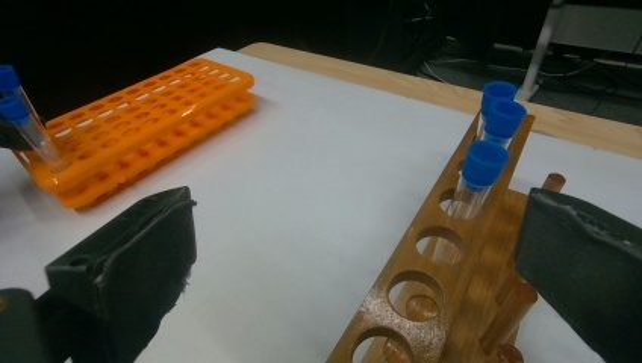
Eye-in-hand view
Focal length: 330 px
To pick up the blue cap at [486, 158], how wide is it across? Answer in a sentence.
The span of the blue cap at [486, 158] from edge to edge is 14 mm.
